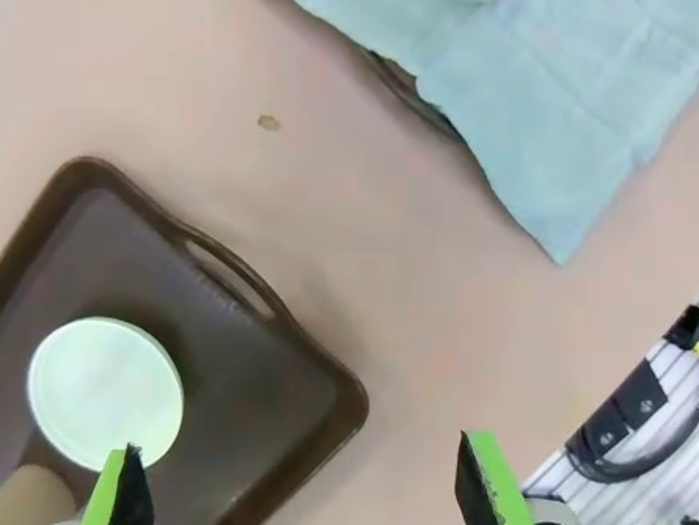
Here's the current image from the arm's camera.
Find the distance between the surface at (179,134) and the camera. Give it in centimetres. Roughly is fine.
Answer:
roughly 39 cm
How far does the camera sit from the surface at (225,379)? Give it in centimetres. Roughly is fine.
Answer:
roughly 42 cm
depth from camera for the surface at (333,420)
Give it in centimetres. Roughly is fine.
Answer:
roughly 42 cm
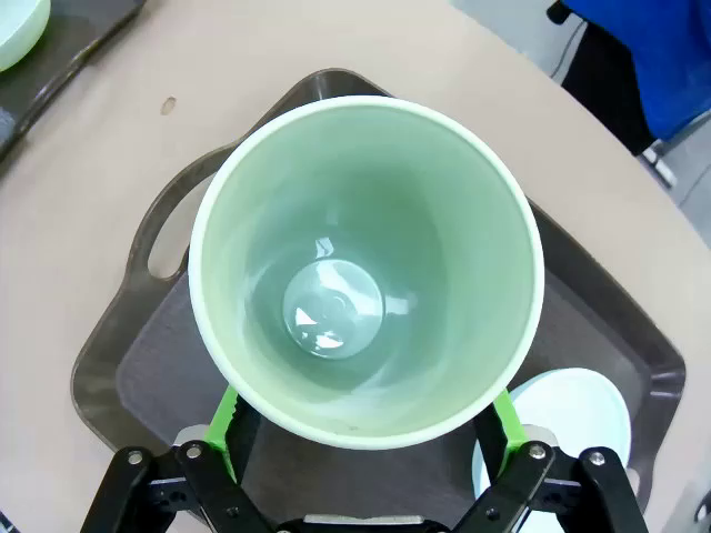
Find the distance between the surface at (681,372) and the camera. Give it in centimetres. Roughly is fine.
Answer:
roughly 26 cm
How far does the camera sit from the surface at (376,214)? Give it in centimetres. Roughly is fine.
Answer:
roughly 15 cm
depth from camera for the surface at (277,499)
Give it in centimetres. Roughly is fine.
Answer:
roughly 22 cm
